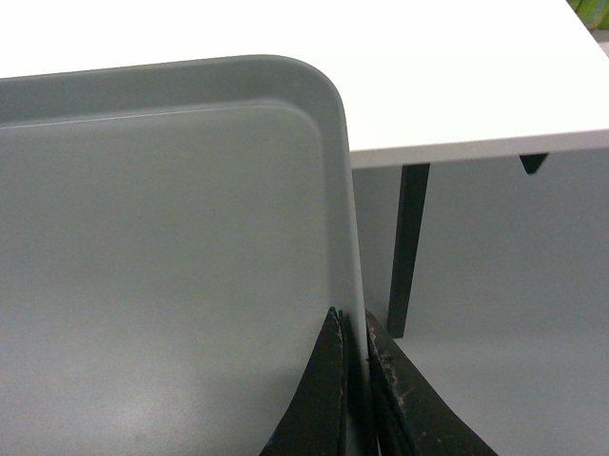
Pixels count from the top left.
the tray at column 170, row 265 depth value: 5 inches
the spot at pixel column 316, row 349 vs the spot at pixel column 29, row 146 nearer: the spot at pixel column 316, row 349
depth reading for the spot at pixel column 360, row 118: 12 inches
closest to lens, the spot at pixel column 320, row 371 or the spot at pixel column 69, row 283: the spot at pixel column 320, row 371
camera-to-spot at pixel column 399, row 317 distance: 34 inches
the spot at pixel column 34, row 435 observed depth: 4 inches
